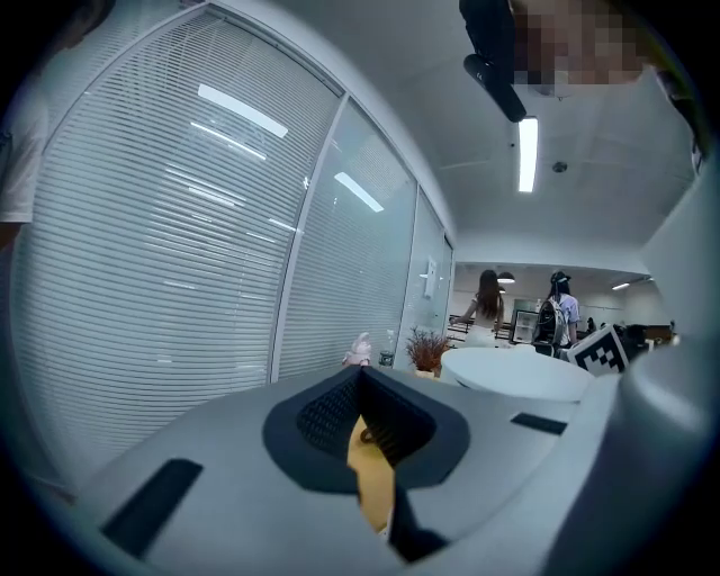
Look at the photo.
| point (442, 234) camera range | 225 cm. |
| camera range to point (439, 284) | 223 cm. |
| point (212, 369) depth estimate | 44 cm. |
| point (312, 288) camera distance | 74 cm. |
